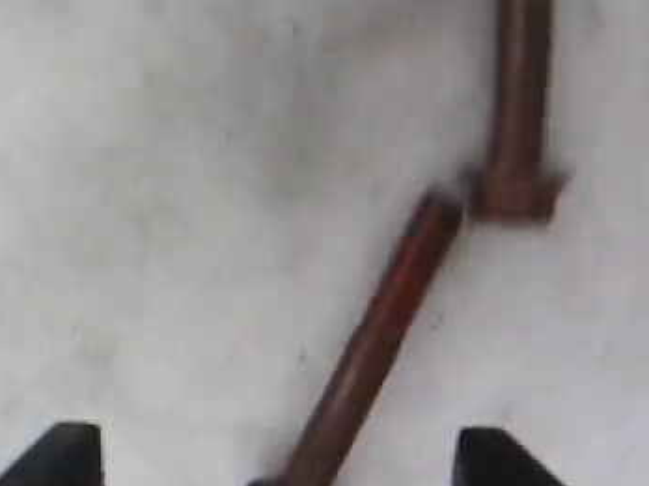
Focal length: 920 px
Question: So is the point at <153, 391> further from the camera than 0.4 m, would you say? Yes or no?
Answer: no

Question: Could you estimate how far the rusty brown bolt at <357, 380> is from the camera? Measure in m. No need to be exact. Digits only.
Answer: 0.19

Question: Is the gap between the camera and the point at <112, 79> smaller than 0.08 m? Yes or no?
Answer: no

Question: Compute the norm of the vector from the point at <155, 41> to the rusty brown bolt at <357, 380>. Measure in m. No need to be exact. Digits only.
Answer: 0.08

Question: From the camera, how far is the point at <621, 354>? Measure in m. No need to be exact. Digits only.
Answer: 0.20

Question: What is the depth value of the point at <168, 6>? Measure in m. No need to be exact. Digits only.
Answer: 0.18

